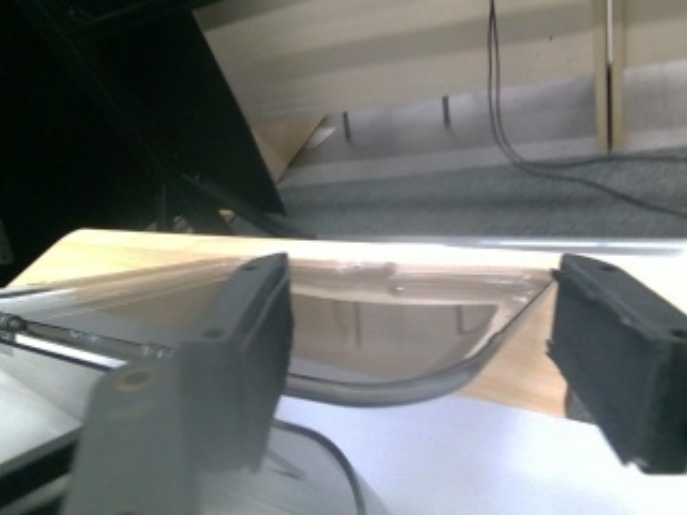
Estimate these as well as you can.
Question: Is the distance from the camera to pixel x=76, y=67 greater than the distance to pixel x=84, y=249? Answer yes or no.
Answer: Yes.

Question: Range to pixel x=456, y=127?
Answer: About 1.62 m.

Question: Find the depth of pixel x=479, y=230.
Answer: About 1.23 m.

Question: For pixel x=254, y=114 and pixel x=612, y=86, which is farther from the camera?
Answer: Pixel x=254, y=114.

